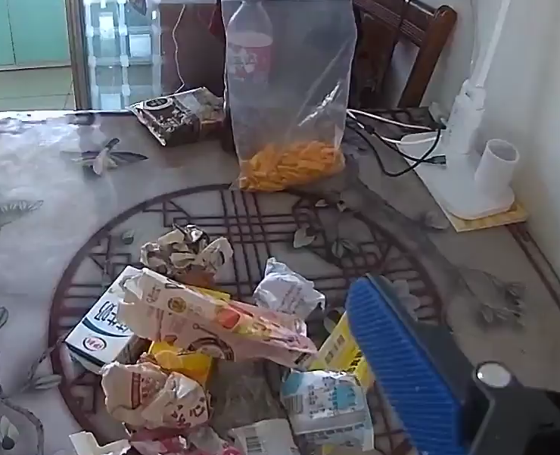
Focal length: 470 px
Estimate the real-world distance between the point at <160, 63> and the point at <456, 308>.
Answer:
Roughly 1.042 m
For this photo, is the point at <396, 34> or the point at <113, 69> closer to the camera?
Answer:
The point at <396, 34>
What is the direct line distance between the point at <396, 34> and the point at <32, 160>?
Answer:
Roughly 0.751 m
